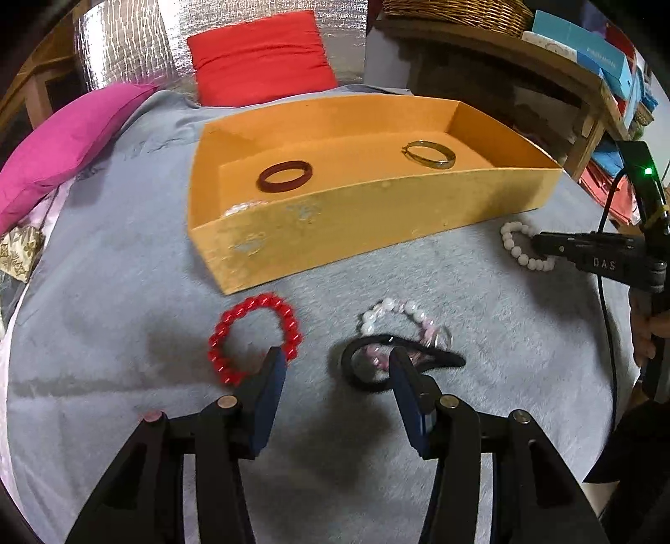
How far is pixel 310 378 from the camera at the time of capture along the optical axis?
5.39 inches

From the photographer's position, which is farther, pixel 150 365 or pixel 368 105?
pixel 368 105

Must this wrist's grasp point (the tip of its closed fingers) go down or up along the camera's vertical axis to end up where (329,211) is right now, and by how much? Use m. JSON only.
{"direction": "up", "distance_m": 0.077}

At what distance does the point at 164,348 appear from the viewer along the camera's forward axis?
0.472 ft

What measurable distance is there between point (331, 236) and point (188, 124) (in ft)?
1.377

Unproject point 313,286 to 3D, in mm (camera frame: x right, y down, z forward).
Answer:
(-14, 0, 170)

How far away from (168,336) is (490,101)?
1.056m

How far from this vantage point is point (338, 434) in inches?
4.65

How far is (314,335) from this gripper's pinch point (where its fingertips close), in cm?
2.5

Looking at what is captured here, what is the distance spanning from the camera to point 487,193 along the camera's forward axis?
0.567 feet

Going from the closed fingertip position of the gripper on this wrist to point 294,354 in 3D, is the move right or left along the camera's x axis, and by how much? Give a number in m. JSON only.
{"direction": "left", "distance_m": 0.023}

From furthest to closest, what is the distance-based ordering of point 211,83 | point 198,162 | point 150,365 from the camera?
point 211,83 → point 198,162 → point 150,365

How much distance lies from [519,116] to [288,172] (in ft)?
2.781

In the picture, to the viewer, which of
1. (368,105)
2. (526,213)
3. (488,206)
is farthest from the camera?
(368,105)

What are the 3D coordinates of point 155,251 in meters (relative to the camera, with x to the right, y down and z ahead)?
(-0.165, -0.033, 0.194)

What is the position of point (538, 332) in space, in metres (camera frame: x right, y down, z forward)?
(0.149, 0.034, 0.143)

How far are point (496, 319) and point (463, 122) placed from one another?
0.325 meters

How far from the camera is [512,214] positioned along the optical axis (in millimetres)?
216

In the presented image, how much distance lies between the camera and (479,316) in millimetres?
153

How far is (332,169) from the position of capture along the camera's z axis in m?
0.242

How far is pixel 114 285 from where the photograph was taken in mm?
172

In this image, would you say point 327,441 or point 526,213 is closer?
point 327,441

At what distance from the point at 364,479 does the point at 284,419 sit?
0.054 metres

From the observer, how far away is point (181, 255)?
190 mm

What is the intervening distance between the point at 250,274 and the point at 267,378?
83 mm

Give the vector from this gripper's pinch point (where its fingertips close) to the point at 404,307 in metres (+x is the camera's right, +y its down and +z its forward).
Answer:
(0.044, -0.022, 0.027)

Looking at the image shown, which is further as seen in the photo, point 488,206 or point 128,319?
point 488,206
